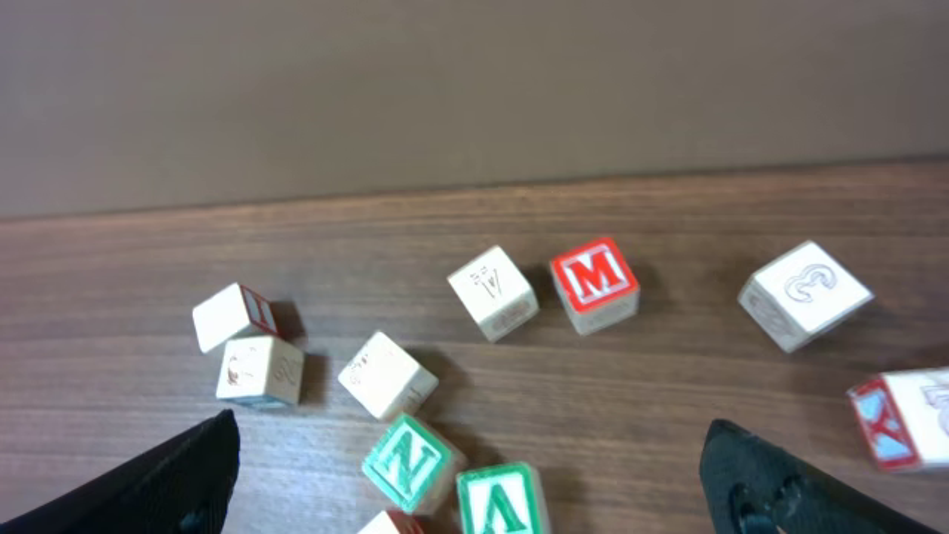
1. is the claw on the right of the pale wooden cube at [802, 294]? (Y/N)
N
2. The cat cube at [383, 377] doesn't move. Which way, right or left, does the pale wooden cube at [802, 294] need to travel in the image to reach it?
left
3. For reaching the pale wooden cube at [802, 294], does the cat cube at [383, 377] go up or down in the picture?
up
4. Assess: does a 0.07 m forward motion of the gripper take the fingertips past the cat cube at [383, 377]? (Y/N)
N
